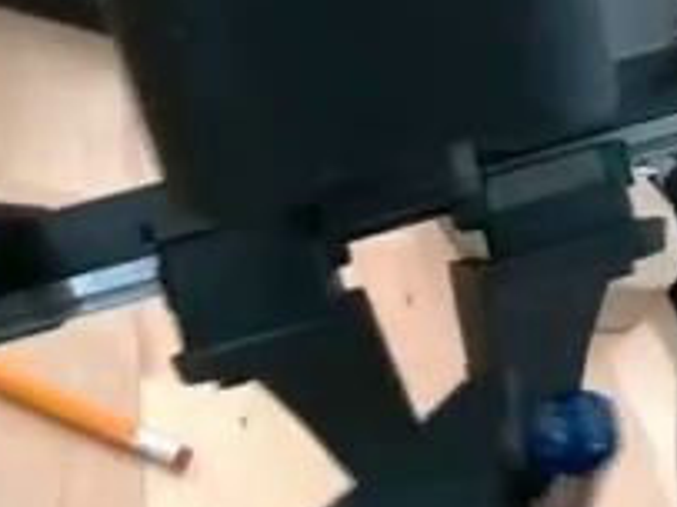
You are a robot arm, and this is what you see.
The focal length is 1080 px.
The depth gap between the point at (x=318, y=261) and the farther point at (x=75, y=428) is 0.206 m.
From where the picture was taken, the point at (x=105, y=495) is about 0.363 m away.
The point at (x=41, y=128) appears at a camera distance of 0.476 m.
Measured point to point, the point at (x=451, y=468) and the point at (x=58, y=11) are 0.489 m apart.
